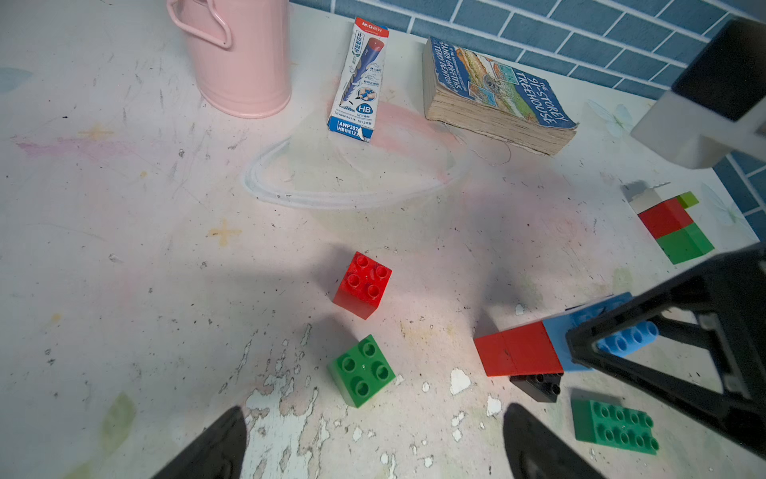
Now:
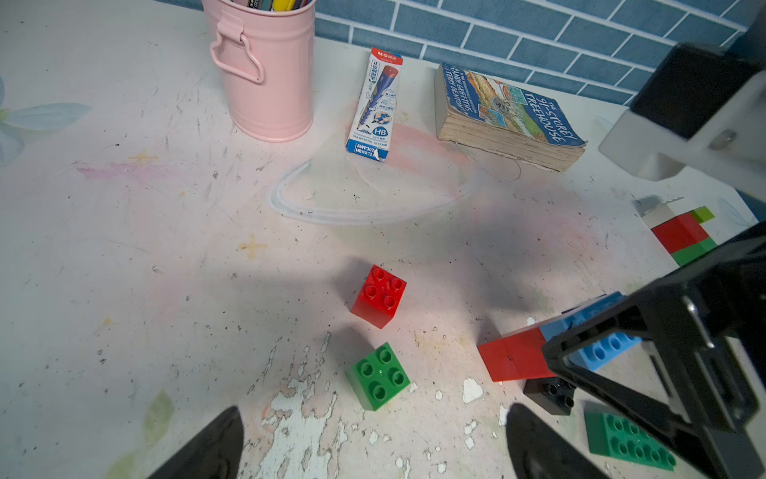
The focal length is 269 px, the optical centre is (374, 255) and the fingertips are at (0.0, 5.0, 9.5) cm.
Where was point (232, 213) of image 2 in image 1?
[201, 196]
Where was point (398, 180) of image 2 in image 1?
[384, 161]
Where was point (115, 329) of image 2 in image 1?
[66, 325]
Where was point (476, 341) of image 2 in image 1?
[464, 331]
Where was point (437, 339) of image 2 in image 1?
[424, 329]
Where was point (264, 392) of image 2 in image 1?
[238, 390]
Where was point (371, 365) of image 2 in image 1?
[353, 360]
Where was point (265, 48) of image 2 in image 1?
[231, 7]
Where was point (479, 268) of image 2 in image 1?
[468, 255]
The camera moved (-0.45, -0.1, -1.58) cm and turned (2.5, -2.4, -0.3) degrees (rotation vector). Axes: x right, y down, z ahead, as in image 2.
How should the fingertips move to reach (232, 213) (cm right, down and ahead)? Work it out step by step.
Same point in image 1: (201, 196)
Lens distortion: small
With the camera's turn undone = (201, 196) rotated by (-2.5, 2.4, 0.3) degrees = (218, 209)
Shift in x = 218 - 232 = -14 px
Pixels from centre = 218 - 374 = -156 px
Depth = (focal length · move right - pixels from centre · move ahead) / shift = (269 · (-0.45) - (-156) · (-1.58)) / (-14) = (-121.05 - 246.48) / (-14) = -367.53 / (-14) = 26.3 cm
Right of the camera ≈ -13.9 cm
Down from the camera ≈ -3.9 cm
From the fingertips = (right, down, depth) - fingertips = (-13.9, -3.9, 26.3) - (0.0, 5.0, 9.5) = (-13.9, -8.9, 16.8) cm
Between the fingers? no
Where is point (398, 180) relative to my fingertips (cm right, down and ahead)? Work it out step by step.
Same point in image 1: (384, 161)
Lens distortion: small
With the camera's turn undone = (384, 161) rotated by (-2.5, 2.4, 0.3) degrees = (396, 174)
Shift in y = 174 - 180 = -6 px, too small to triangulate
Depth ≈ 32.2 cm
Right of the camera ≈ 2.9 cm
Down from the camera ≈ -8.5 cm
From the fingertips = (right, down, depth) - fingertips = (2.9, -8.5, 32.2) - (0.0, 5.0, 9.5) = (2.9, -13.5, 22.7) cm
Between the fingers? no
